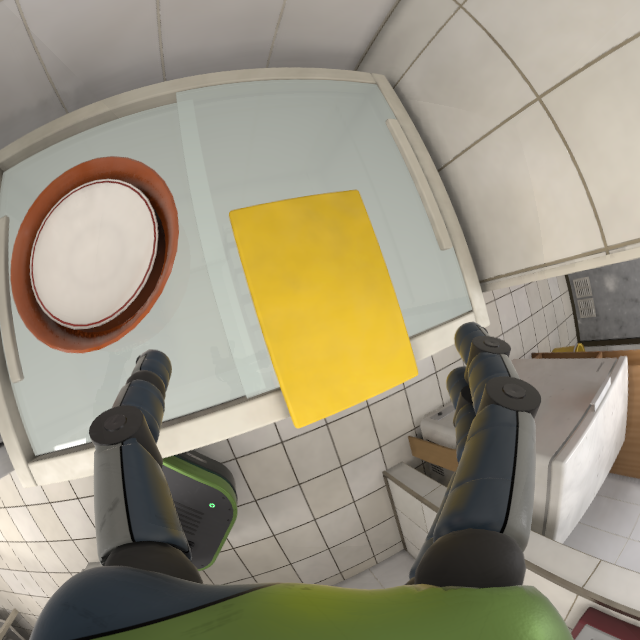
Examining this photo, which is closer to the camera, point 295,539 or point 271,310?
point 271,310

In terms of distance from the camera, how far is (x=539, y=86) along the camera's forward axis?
0.238 metres

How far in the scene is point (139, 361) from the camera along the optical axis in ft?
0.369

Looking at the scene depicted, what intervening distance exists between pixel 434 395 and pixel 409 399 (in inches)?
6.60

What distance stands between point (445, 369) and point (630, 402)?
1.178 metres

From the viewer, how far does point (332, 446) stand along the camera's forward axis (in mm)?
1240

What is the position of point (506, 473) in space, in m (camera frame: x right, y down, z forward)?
(0.035, 0.029, 0.041)

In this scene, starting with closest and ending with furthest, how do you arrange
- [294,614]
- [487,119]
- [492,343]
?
[294,614], [492,343], [487,119]

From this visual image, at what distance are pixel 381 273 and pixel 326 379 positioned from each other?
16.9cm

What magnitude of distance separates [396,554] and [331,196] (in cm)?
185.8

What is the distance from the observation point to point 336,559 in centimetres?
118.6

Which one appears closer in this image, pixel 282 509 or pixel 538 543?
pixel 538 543

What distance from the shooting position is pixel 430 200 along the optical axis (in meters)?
0.454

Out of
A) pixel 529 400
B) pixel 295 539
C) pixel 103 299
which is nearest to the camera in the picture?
pixel 529 400

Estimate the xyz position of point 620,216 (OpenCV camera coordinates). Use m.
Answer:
(0.402, -0.138, 0.217)

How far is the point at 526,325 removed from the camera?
174.8 cm

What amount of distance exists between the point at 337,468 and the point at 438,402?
64.6 centimetres

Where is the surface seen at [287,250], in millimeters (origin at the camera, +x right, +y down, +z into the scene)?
(-42, -91, 368)

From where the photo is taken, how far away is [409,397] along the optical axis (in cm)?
138.1

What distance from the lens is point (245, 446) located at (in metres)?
1.125

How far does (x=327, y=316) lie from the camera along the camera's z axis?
1.233 feet

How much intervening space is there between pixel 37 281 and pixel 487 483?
47.5 cm

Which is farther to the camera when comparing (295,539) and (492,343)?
(295,539)
